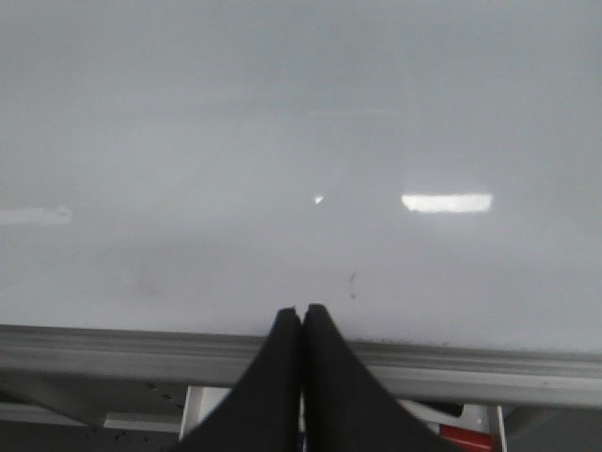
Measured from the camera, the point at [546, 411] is 160 mm away.
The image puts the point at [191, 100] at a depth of 163 mm.
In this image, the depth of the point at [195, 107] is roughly 163 mm.
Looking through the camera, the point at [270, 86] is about 158 mm away.
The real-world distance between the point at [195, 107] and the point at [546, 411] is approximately 162 mm.
